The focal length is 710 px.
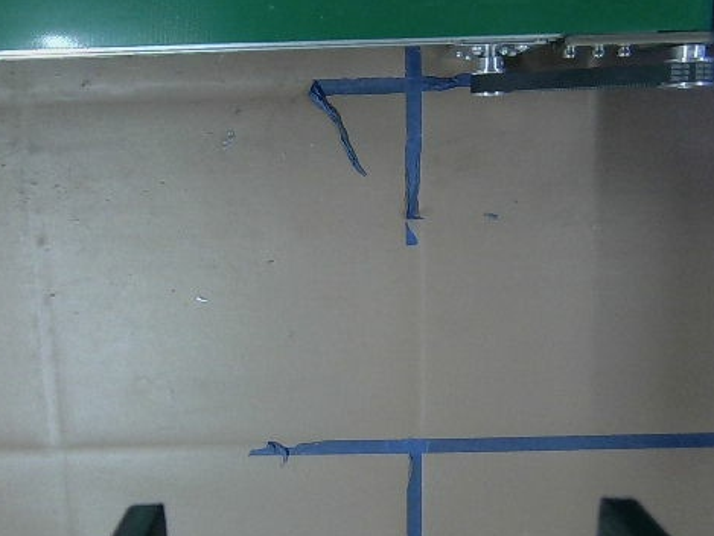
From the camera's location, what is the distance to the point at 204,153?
0.45 m

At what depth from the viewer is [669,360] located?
478mm

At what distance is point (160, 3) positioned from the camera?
36.5cm

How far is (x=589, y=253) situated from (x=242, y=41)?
25.6 centimetres

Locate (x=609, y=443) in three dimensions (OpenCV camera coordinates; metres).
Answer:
(0.170, 0.119, 0.487)

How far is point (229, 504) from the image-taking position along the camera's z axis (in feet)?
1.61

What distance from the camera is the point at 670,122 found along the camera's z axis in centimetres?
45.1

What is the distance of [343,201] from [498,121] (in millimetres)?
110

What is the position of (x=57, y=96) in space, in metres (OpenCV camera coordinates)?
(-0.190, -0.109, 0.441)

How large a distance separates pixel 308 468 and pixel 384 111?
0.803ft

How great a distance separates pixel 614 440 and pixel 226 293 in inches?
11.00

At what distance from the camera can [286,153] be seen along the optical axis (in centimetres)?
45.0

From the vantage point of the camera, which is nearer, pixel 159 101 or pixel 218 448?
pixel 159 101

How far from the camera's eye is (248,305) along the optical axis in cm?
46.7

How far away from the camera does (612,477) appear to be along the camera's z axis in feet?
1.61

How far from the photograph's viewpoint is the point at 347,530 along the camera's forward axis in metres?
0.49

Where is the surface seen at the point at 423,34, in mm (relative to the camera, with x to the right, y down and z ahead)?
(35, -122, 370)

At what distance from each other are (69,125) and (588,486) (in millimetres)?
420

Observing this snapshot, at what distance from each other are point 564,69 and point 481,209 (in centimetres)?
10.4

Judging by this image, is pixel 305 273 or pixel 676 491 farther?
pixel 676 491
